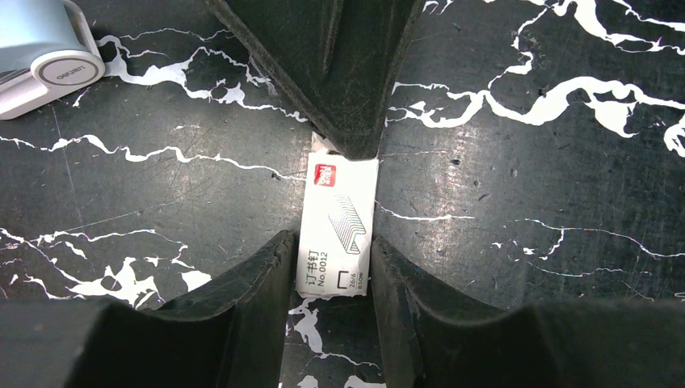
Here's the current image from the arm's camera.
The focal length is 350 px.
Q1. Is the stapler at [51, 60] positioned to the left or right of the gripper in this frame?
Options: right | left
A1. left

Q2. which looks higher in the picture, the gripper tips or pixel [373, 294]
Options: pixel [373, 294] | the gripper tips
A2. the gripper tips

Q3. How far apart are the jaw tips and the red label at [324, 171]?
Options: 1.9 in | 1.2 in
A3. 1.2 in

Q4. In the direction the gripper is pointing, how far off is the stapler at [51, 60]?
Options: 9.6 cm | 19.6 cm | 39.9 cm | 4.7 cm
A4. 4.7 cm

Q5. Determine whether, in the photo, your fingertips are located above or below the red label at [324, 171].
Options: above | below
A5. below

